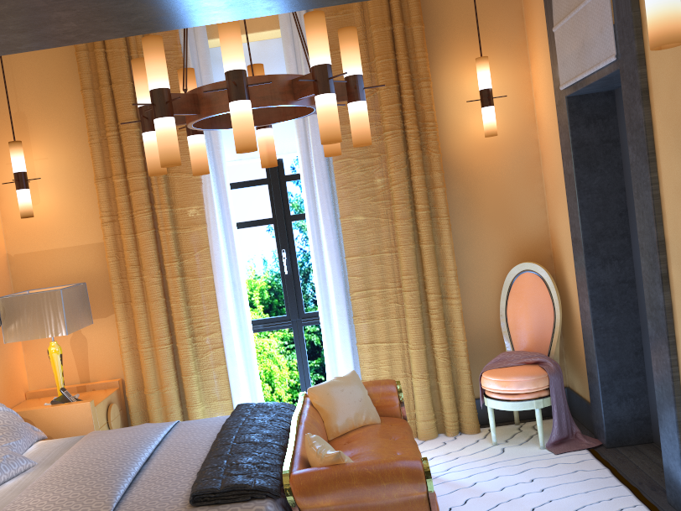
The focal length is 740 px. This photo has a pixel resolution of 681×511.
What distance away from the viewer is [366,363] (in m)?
5.26

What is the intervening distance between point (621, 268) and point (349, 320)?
6.06ft

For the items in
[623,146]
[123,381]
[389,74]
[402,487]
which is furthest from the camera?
[123,381]

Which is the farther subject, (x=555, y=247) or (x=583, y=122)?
(x=555, y=247)

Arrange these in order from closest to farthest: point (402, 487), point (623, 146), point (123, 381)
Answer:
1. point (402, 487)
2. point (623, 146)
3. point (123, 381)

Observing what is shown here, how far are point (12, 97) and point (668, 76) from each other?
169 inches

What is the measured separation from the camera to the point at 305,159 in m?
5.22

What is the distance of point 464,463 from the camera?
4644 millimetres

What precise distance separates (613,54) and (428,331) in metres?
2.30

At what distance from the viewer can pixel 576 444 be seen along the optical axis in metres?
4.70

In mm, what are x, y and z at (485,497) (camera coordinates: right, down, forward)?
(793, 1326, 4085)

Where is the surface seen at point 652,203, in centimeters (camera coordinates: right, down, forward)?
(143, -24, 346)

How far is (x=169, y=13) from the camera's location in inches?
59.8

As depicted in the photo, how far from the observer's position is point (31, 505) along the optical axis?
3.21 meters

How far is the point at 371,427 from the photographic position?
14.0 feet

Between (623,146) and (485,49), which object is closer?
(623,146)

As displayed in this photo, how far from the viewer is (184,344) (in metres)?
5.17

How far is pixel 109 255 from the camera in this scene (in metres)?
5.15

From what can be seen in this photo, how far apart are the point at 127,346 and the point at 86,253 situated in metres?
0.76

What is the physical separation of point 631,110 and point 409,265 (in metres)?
1.96

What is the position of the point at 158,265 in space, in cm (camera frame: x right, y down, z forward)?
(-127, 7, 516)

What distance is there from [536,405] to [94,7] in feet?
13.0
